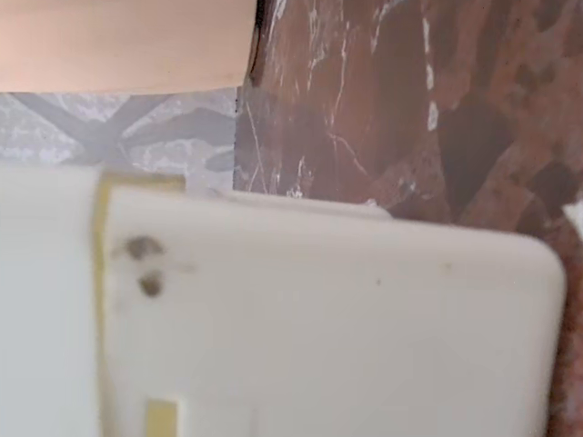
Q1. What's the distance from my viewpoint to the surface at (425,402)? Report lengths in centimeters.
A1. 8.2

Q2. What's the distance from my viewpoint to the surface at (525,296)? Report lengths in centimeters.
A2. 8.3

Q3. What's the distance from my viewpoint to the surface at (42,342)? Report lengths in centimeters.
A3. 7.5

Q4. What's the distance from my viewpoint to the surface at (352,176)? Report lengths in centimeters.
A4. 21.1

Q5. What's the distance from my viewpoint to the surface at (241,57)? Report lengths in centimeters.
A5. 44.7

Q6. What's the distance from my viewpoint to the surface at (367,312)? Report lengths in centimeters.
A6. 8.0

